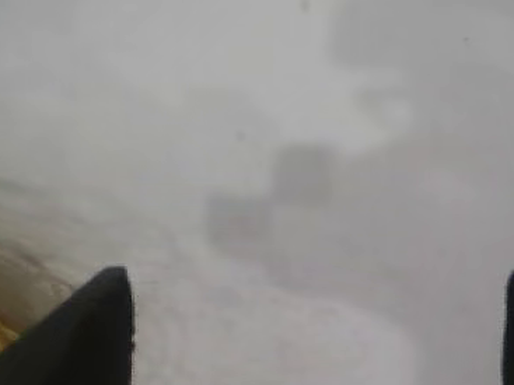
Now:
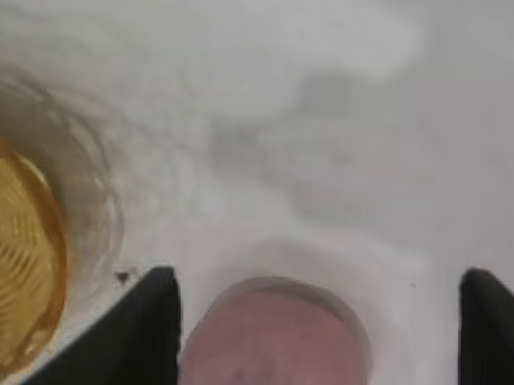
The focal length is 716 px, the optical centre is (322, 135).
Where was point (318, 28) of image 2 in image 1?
[293, 193]
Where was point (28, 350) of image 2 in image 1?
out of view
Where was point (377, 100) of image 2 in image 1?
[351, 258]
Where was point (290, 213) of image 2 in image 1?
[273, 373]
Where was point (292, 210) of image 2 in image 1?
[275, 370]
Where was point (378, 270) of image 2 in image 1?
out of view
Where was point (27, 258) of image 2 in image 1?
out of view
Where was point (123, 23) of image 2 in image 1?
[113, 194]
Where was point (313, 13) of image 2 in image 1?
[288, 179]
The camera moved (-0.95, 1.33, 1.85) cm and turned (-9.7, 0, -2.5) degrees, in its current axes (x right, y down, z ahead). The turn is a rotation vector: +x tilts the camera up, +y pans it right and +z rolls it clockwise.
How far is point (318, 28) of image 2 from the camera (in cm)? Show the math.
Match in image 1: (293, 193)
Lens distortion: small
Corrected for the turn = (293, 193) rotated by (9.7, 0, 2.5) degrees = (293, 70)
Disparity in y = 70 - 28 = 42 px
Pixels from centre = 70 - 135 = -65 px
Depth = (focal length · move down - pixels from centre · move ahead) / disparity = (716 · 1.33 - (-65) · 1.85) / 42 = (952.28 - (-120.25)) / 42 = 1072.53 / 42 = 25.5 cm
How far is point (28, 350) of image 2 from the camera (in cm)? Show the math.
Match in image 1: out of view, so can't triangulate
Depth by eye ≈ 25.5 cm
